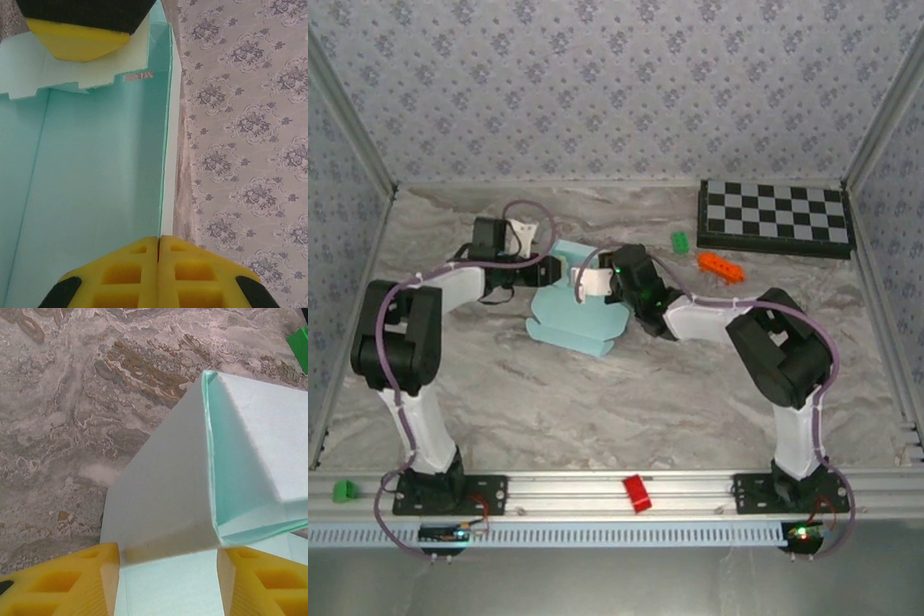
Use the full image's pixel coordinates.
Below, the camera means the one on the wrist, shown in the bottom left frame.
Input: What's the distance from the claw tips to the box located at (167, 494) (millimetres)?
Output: 29
